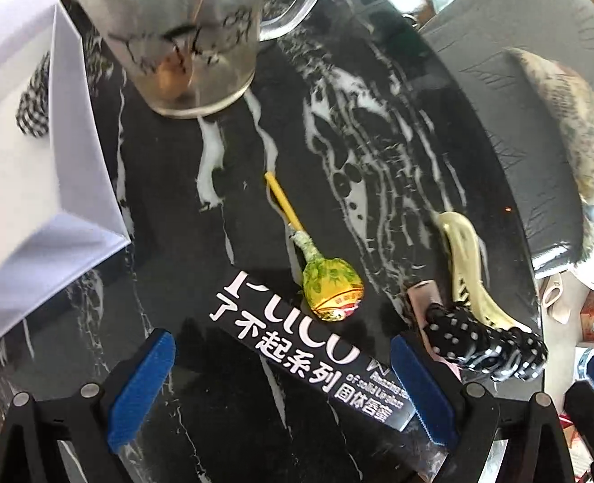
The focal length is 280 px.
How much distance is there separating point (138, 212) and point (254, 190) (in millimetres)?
64

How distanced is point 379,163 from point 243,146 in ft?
0.26

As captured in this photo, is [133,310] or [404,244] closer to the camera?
[133,310]

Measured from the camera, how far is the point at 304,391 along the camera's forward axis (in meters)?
0.13

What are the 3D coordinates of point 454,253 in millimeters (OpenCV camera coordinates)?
(92, 6, 143)

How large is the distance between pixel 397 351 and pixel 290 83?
161mm

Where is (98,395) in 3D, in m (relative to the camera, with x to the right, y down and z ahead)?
(-0.059, 0.046, 0.058)

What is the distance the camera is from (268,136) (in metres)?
0.15

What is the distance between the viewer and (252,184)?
141 millimetres

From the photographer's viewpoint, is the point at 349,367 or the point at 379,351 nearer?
the point at 349,367

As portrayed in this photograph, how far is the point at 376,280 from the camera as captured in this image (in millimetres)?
141

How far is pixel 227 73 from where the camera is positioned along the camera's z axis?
11.7 centimetres

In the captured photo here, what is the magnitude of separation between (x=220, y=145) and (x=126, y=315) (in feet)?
0.34

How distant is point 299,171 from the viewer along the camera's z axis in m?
0.15

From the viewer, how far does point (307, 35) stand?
169mm

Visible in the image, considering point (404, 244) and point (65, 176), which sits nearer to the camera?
point (65, 176)

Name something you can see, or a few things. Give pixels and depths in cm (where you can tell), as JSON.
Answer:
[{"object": "black marble table", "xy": [200, 444], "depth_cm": 11.3}, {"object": "black polka-dot scrunchie", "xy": [480, 340], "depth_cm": 10.1}, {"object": "glass mug", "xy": [181, 37]}, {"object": "checked cloth", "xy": [35, 100]}, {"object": "white open box", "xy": [69, 163], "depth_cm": 8.6}, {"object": "yellow-green lollipop", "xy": [328, 286], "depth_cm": 11.2}]

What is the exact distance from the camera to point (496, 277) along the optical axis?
15.4 cm
